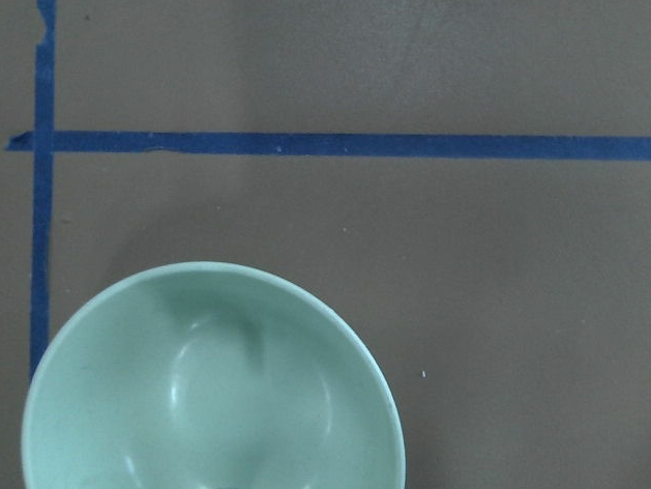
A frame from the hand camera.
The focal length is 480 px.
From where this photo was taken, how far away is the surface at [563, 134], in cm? 20.4cm.
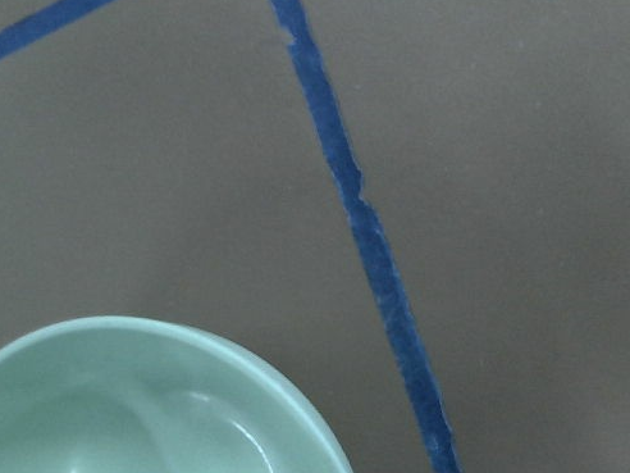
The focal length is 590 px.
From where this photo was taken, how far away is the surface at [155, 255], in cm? 20.9cm.
